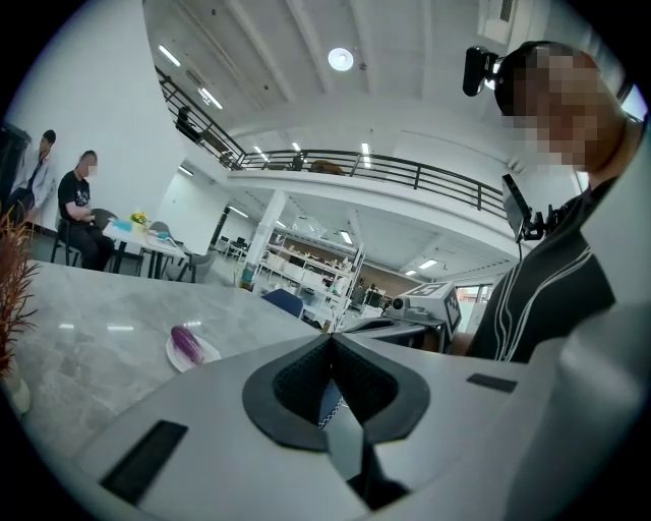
In terms of depth, which comes first from the camera: point <245, 285> or point <190, 195>?
A: point <245, 285>
B: point <190, 195>
Answer: A: point <245, 285>
farther from camera: point <451, 218> or point <458, 255>?
A: point <451, 218>
B: point <458, 255>
Answer: B: point <458, 255>
Along the viewing direction, how far away is point <403, 142>?
A: 8.44 m
B: 2.38 m
C: 4.48 m
Answer: B: 2.38 m
What's the range from the camera to point <361, 179>?
A: 4.83 m
B: 2.65 m
C: 1.45 m
Answer: B: 2.65 m
